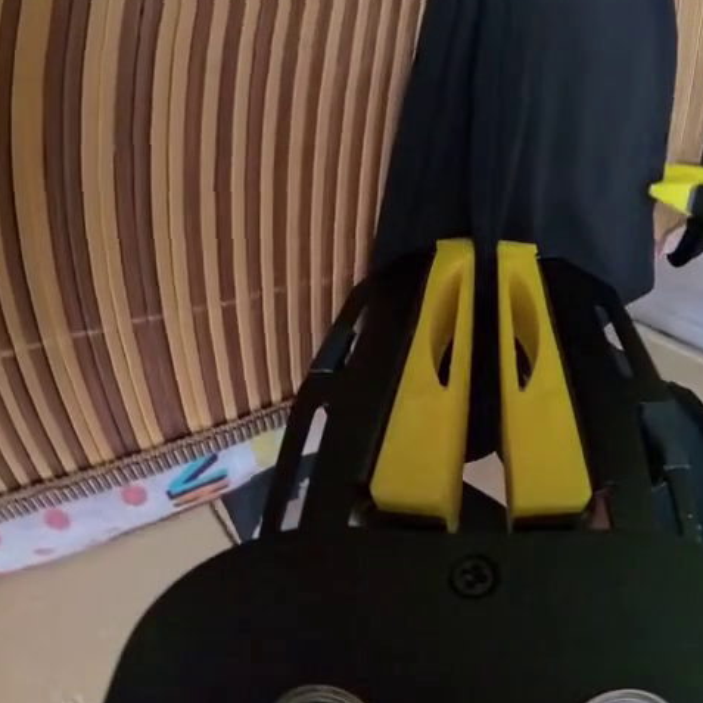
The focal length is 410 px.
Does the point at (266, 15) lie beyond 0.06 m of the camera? Yes
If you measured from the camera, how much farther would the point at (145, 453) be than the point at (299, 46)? Approximately 0.057 m
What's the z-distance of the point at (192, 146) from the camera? Approximately 0.139 m
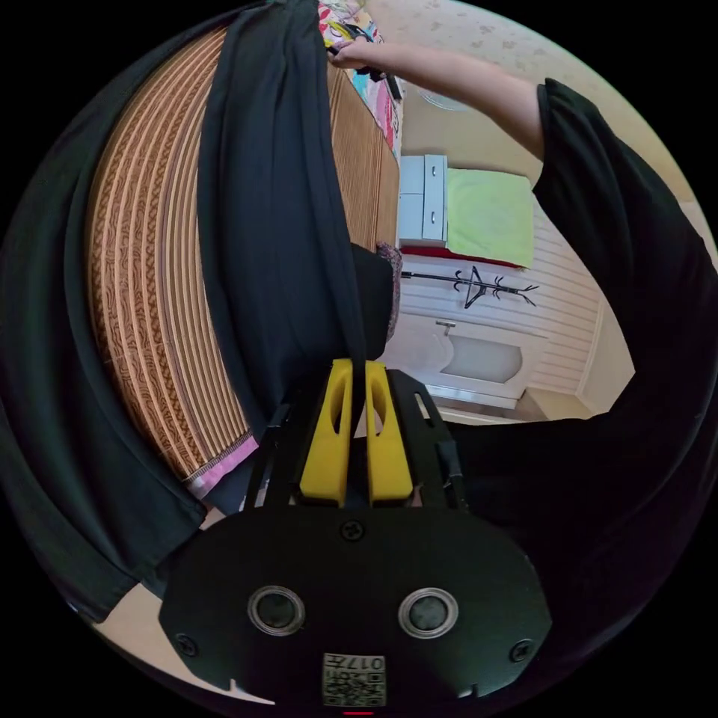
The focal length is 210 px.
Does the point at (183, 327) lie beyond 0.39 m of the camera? No
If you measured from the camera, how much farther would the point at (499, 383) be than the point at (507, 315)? Approximately 0.349 m
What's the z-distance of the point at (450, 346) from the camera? Approximately 2.661 m
